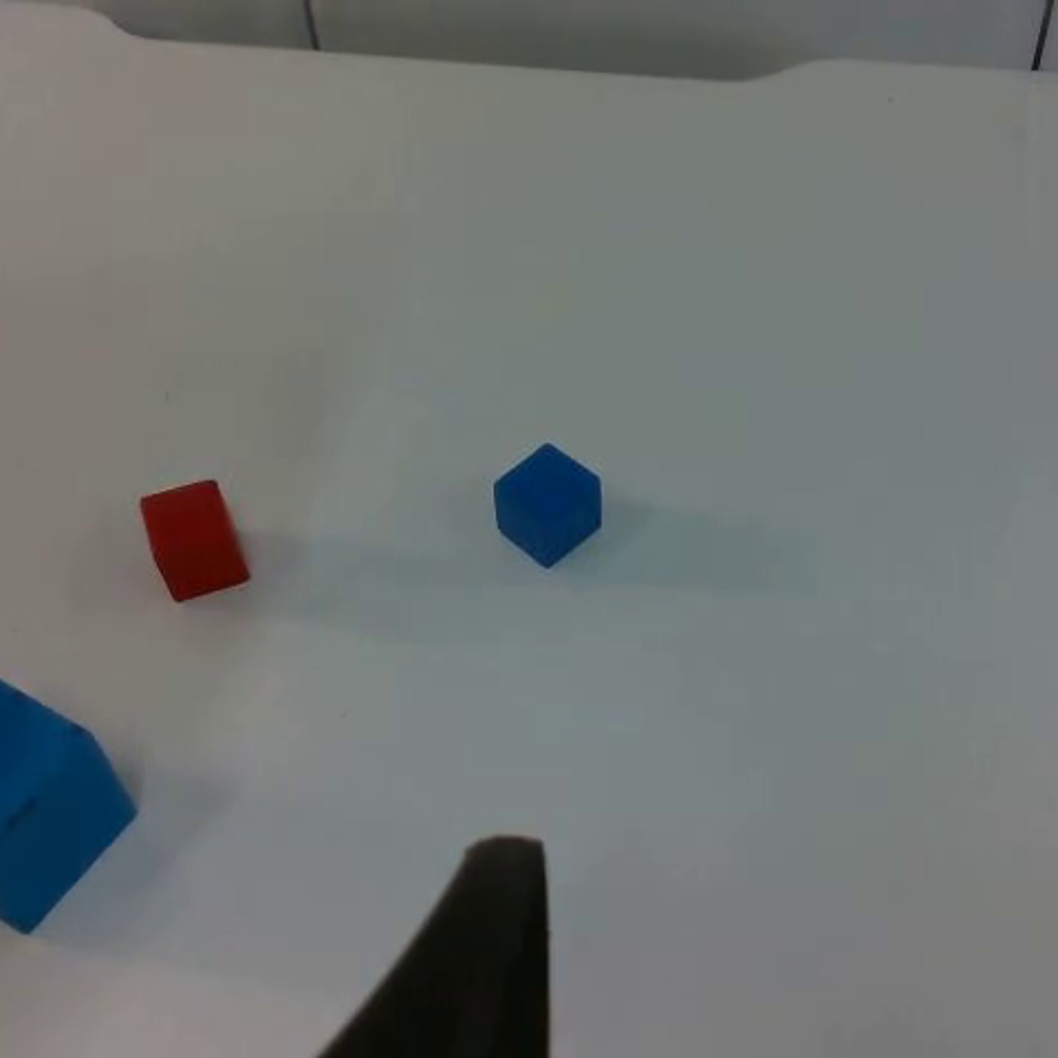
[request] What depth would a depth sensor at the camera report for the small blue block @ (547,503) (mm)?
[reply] 487
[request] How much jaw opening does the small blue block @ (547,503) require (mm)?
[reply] 41
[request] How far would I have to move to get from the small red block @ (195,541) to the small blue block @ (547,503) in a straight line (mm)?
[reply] 126
